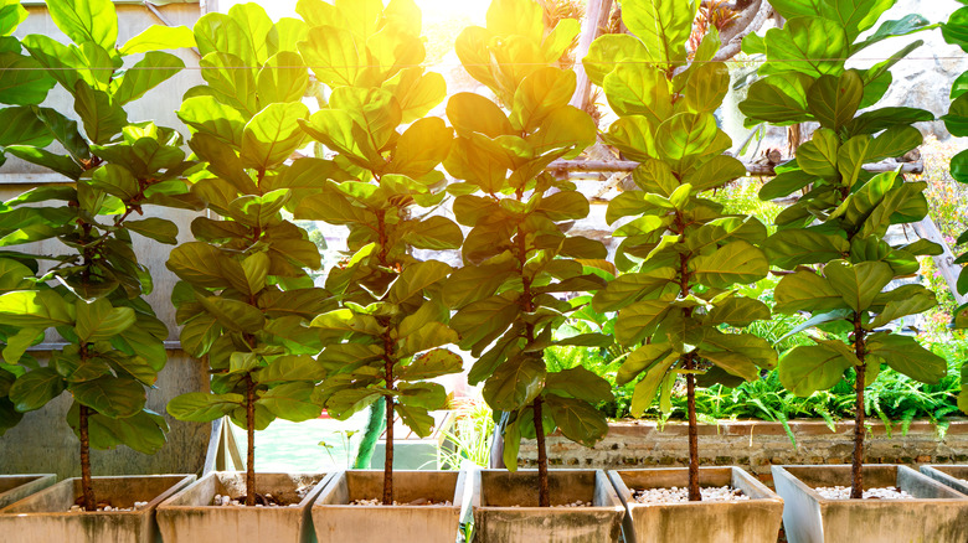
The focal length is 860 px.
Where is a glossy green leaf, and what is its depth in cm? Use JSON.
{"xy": [159, 40], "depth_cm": 224.0}
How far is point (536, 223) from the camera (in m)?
2.037
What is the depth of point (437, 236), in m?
2.102
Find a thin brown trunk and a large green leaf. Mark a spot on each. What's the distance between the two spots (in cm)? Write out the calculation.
Thin brown trunk: at (860, 413), depth: about 211.1 cm
Large green leaf: at (807, 47), depth: about 208.1 cm
Offset in the image plane: about 89.7 cm
Depth offset = 211.1 - 208.1 = 3.0 cm
Total distance = sqrt(offset in the image plane^2 + depth offset^2) = sqrt(89.7^2 + 3.0^2) = 89.8 cm
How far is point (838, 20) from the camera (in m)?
2.068
